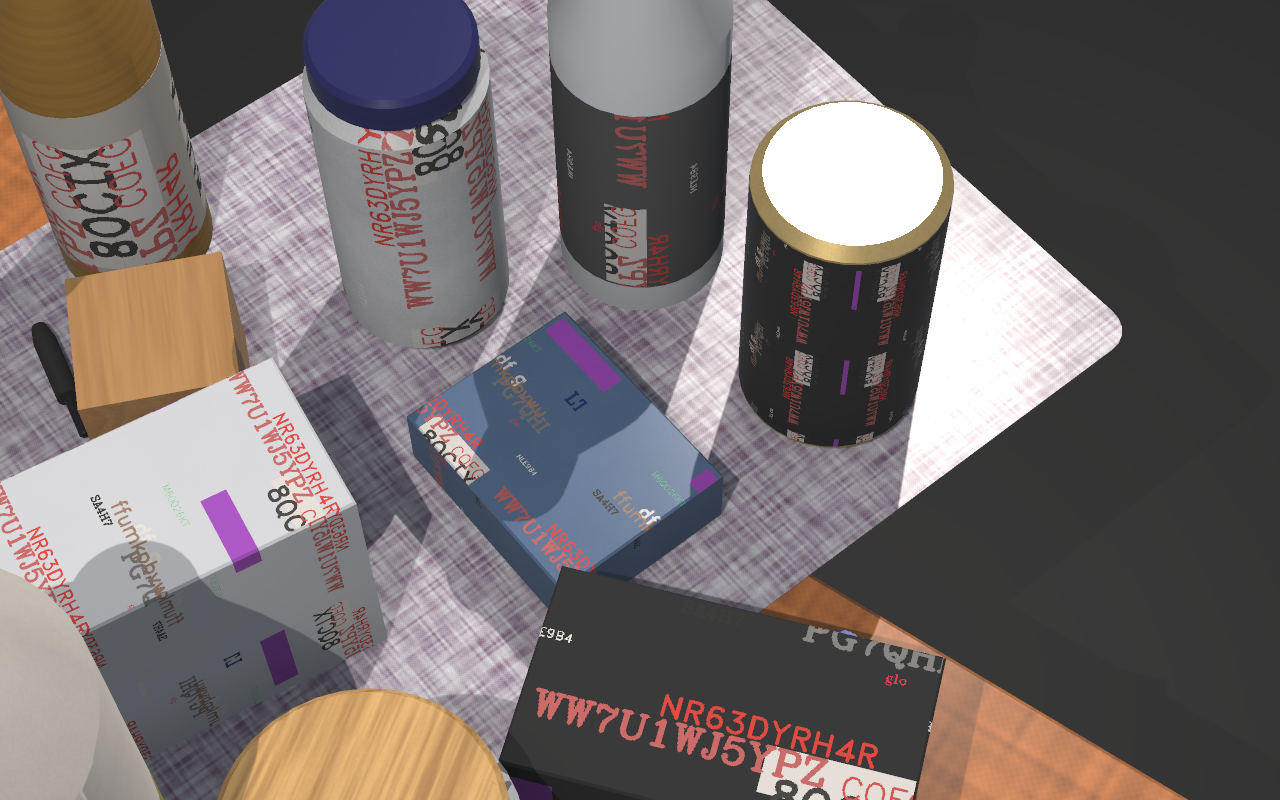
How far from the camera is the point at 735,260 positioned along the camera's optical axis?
2.788 feet

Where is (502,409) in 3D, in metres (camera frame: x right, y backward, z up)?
(-0.048, -0.782, -0.003)

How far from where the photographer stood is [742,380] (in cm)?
80.8

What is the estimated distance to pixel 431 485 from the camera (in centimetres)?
79.9

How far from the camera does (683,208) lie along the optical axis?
0.790 m

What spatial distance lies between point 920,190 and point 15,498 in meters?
0.299

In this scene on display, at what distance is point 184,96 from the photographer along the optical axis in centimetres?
176.6

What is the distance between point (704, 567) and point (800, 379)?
74 mm

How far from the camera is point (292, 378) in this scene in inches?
32.39

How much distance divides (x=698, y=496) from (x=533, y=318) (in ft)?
0.368

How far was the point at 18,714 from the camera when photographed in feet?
1.566

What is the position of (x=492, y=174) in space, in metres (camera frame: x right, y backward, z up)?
(-0.051, -0.770, 0.078)

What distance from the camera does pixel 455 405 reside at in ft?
2.567

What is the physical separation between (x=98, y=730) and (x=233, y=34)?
136.8 centimetres

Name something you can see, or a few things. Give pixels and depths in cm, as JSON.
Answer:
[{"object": "box", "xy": [565, 461], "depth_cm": 77.0}, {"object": "plug", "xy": [57, 371], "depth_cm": 81.5}]

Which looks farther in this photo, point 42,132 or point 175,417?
point 42,132

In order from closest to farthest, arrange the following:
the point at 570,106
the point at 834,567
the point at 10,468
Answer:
1. the point at 570,106
2. the point at 10,468
3. the point at 834,567

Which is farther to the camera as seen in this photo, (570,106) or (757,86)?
(757,86)
